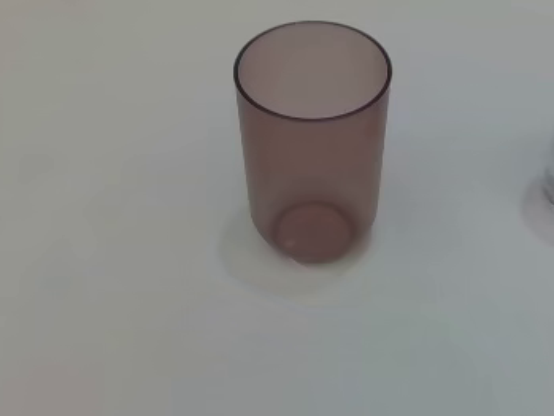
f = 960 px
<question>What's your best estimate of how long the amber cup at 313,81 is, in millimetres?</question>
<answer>109mm.</answer>
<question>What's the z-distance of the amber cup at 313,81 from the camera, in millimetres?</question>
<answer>447mm.</answer>
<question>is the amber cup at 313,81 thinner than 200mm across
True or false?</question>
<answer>True.</answer>
